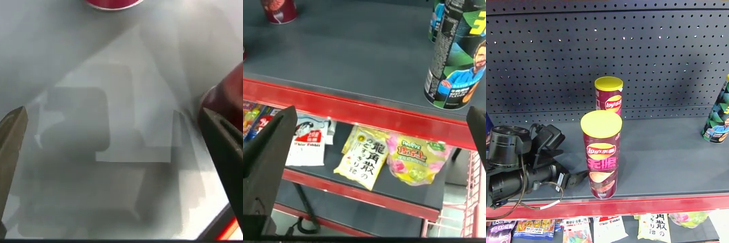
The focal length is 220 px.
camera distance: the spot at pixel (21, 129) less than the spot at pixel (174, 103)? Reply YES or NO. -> YES
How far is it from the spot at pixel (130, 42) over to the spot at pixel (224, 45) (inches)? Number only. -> 2.9
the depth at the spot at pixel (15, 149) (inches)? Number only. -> 4.0
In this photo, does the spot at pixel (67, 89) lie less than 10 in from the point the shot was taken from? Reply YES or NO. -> YES
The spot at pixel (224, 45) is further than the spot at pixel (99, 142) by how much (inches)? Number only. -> 1.3
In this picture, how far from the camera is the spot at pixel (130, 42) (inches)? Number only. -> 7.1
